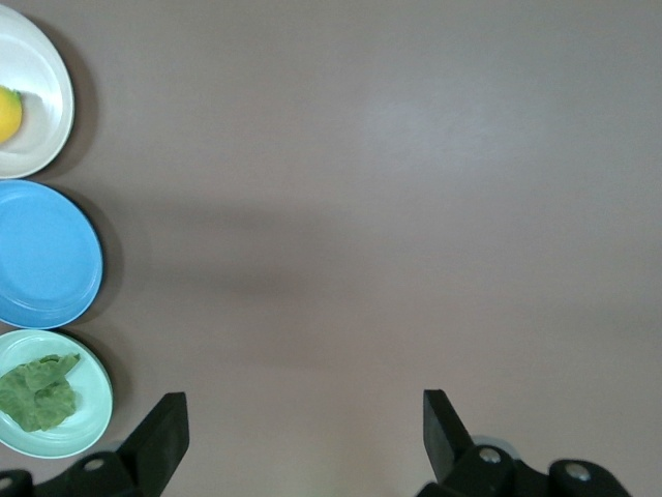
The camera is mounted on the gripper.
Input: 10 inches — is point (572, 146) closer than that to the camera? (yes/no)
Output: No.
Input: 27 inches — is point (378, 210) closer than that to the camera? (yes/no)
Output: Yes.
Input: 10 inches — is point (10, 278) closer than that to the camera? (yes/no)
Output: No.
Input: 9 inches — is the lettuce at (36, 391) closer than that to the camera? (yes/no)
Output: No.
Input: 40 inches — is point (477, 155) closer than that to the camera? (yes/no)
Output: Yes.
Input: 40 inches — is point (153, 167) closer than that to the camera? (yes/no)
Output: Yes.
